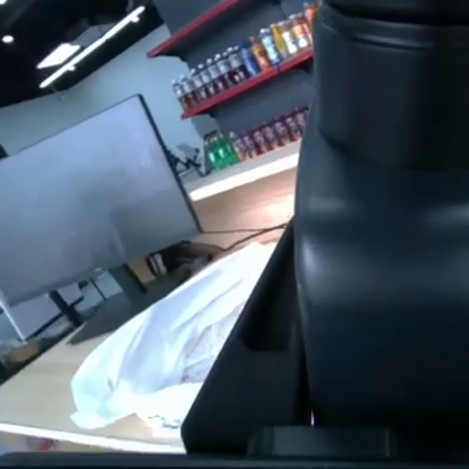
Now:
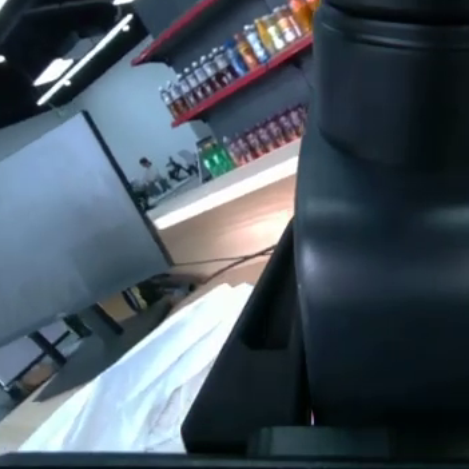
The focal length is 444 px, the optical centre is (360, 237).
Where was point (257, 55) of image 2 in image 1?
[270, 57]
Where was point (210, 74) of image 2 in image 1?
[223, 71]
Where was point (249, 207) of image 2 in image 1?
[270, 189]
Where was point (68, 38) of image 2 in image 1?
[78, 24]
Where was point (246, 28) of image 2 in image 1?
[262, 32]
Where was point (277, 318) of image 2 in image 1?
on the gripper
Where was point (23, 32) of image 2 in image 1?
[33, 15]
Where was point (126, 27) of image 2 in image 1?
[135, 19]
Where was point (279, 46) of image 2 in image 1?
[292, 51]
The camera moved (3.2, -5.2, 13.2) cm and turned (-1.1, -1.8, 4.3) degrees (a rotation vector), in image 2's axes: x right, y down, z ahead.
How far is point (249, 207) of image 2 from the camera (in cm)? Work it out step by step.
Match in image 1: (270, 189)
Lens distortion: small
With the camera's turn undone = (270, 189) rotated by (1.1, 1.8, -4.3) degrees = (281, 187)
Parallax in x = 281 - 249 = 32 px
Pixels from centre = 281 - 360 = -79 px
Depth = (focal length * move right - pixels from centre * move ahead) / parallax = (444 * 3.2 - (-79) * 13.2) / 32 = (1420.8 - (-1042.8)) / 32 = 2463.6 / 32 = 77.0 cm
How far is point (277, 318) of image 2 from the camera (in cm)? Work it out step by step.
Match in image 1: it moves with the camera, so can't triangulate
Depth by eye ≈ 8.7 cm
